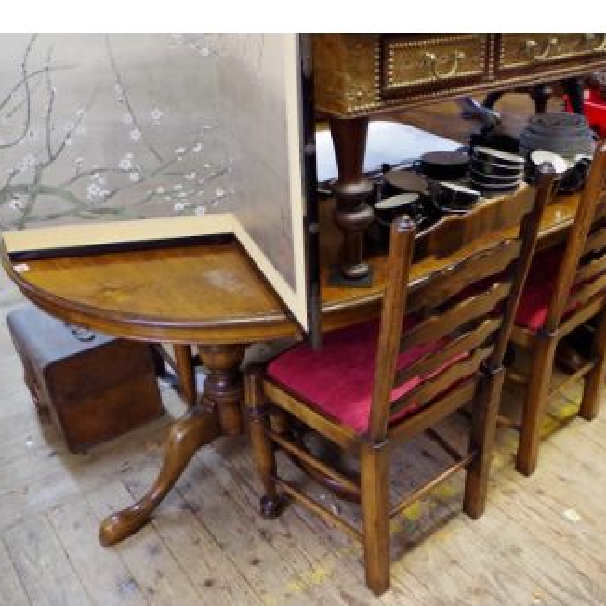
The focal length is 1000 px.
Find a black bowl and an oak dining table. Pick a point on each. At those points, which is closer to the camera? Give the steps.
Black bowl: pixel (499, 157), depth: about 315.6 cm
Oak dining table: pixel (218, 315), depth: about 267.7 cm
Depths: 267.7 < 315.6
Closer to the camera: oak dining table
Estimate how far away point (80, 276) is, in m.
2.786
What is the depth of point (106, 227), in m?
2.835
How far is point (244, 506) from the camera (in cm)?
336.1
